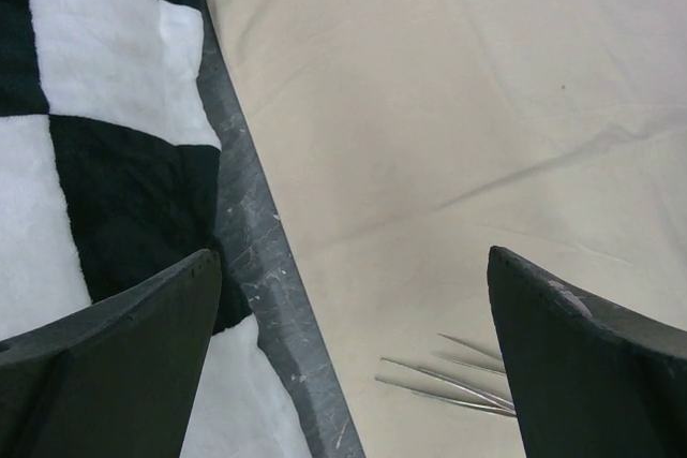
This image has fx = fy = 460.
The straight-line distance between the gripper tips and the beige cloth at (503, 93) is 35 centimetres.
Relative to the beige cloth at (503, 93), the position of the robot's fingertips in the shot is lower.
